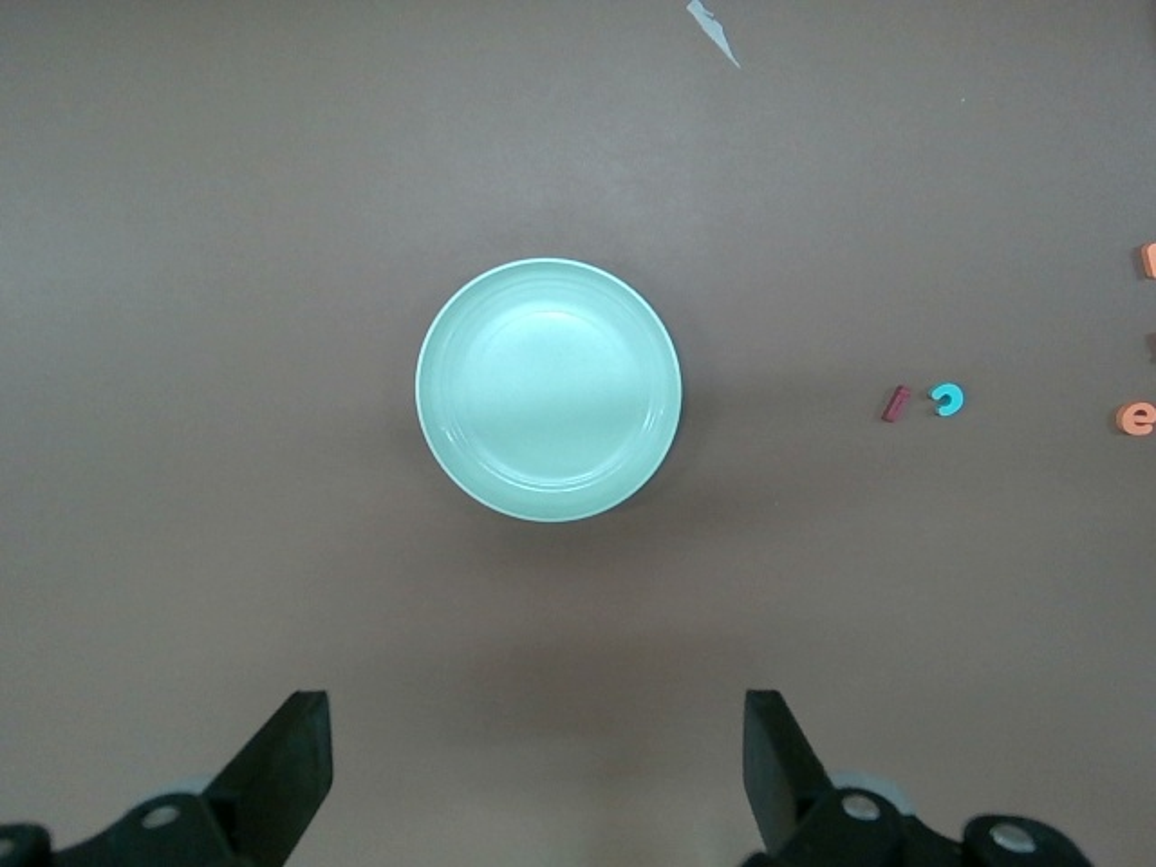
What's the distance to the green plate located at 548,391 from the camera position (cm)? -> It's about 54.0 cm away.
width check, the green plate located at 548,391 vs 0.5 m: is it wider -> no
